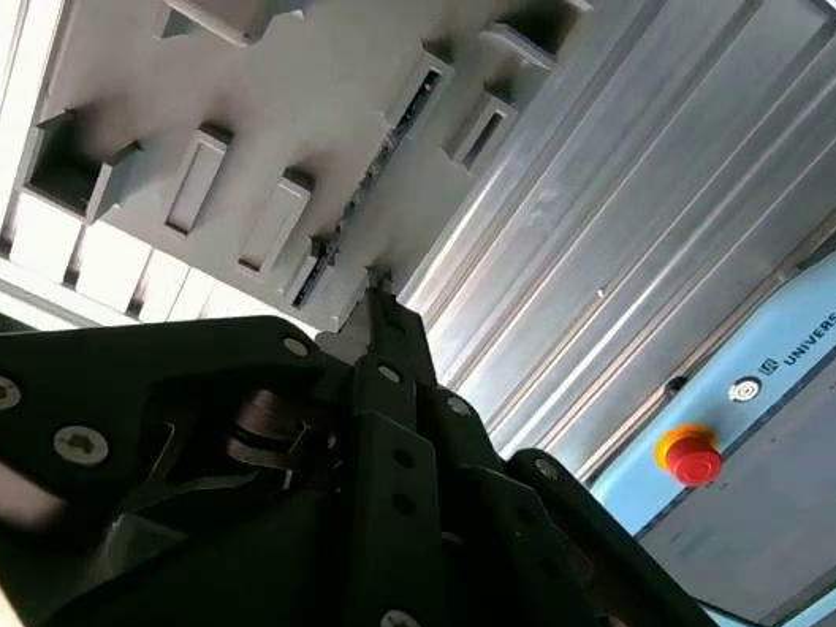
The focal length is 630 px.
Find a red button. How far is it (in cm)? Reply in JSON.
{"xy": [694, 459], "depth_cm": 36.4}
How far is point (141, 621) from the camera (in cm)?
6.4
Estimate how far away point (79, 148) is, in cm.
32.4
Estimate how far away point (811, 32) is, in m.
0.291
